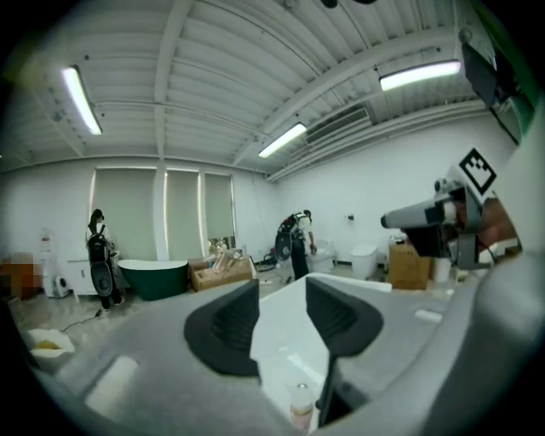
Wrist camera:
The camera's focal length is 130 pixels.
Query: Is point (237, 116) nearer the camera than point (329, 231) is?
Result: Yes.
Query: Which one is more in the foreground, point (165, 241) or point (233, 146)? Use a full sentence.
Result: Of the two, point (165, 241) and point (233, 146), the one nearest the camera is point (165, 241).
Query: Find the real distance, not the image one, between point (270, 187) and point (322, 146). Use a full sentence.
Result: The direct distance between point (270, 187) and point (322, 146) works out to 2.19 metres.
Query: How much more distant than point (302, 156) is point (270, 187)? Use a full sentence.
Result: Point (270, 187) is more remote from the camera than point (302, 156) by 1.17 metres.
Query: Give me the range from the camera to point (322, 146). Use a full sentence.
Result: The depth at point (322, 146) is 2.58 metres.
Query: what is distance between point (237, 116) and point (165, 241)
Use a full sentence.
Result: The distance separating point (237, 116) and point (165, 241) is roughly 2.87 metres.
